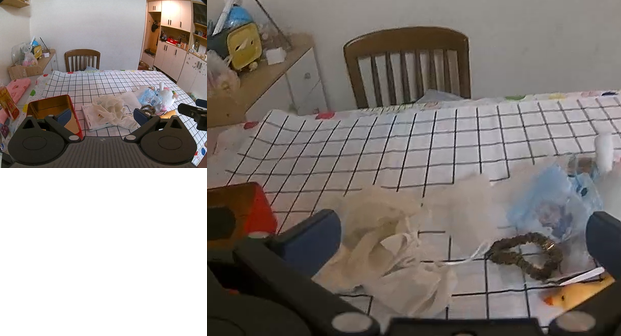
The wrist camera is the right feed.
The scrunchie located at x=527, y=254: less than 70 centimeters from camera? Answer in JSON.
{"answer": true}
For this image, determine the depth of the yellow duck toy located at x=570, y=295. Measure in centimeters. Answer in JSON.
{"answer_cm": 35}
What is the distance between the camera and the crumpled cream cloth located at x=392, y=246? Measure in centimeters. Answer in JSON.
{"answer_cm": 42}
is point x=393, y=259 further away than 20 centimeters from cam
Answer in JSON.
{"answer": true}
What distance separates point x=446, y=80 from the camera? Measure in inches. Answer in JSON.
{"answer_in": 51}
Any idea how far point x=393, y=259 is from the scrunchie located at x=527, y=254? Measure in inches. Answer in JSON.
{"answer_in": 6}
